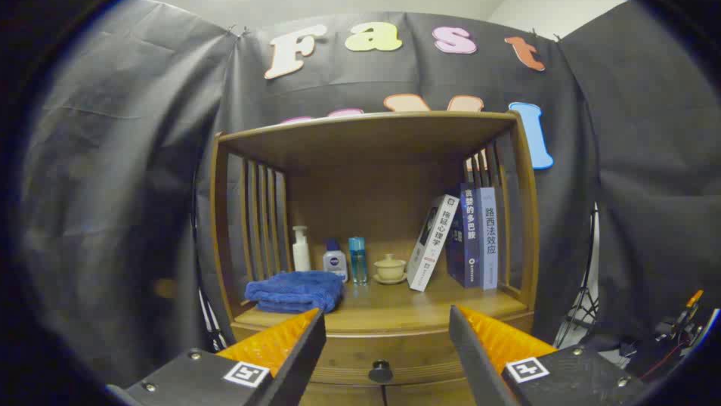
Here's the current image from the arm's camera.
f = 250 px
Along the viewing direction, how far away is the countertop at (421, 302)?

Roughly 45.0 centimeters from the viewpoint.

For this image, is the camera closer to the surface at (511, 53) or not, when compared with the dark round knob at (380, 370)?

No

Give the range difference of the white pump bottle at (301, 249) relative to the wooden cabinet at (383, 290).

The white pump bottle at (301, 249) is farther by 11.6 centimeters.

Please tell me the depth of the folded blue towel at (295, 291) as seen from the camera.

Roughly 42.6 centimeters from the viewpoint.

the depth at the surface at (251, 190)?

Looks like 55.2 centimeters.

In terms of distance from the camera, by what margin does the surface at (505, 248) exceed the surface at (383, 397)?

Just about 11.9 centimeters.

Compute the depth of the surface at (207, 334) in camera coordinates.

67.9 centimeters or so.

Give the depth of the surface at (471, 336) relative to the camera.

About 9.1 centimeters from the camera.

